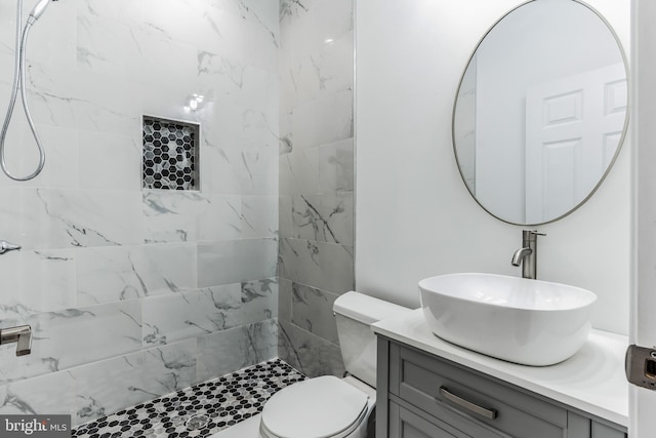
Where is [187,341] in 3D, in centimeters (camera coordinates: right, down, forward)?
(-87, 75, 213)

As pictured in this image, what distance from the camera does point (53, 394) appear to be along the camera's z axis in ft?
5.63

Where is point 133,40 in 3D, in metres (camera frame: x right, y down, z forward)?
(-1.07, -0.98, 1.90)

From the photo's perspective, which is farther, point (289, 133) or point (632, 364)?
point (289, 133)

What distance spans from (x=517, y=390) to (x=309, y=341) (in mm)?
1589

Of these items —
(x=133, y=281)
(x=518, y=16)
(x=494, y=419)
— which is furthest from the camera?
(x=133, y=281)

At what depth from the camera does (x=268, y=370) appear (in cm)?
238

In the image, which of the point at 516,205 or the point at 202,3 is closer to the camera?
the point at 516,205

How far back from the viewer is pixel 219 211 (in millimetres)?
2238

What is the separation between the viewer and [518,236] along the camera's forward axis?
48.6 inches

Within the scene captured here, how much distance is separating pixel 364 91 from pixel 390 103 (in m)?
0.22

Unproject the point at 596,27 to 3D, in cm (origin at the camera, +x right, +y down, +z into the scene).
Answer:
(82, -59, 105)

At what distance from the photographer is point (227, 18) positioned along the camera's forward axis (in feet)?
7.31

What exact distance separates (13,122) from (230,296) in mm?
1442

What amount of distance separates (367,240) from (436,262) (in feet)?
1.43

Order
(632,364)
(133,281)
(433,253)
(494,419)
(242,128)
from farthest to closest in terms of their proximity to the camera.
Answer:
(242,128) > (133,281) > (433,253) > (494,419) > (632,364)

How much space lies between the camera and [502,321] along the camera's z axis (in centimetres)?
84

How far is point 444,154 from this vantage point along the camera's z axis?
1.47 m

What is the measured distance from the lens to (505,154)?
127 cm

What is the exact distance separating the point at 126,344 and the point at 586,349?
2103mm

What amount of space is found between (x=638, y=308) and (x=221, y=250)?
2.08 m

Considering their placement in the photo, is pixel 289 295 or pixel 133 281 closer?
pixel 133 281

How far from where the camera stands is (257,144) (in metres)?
2.40
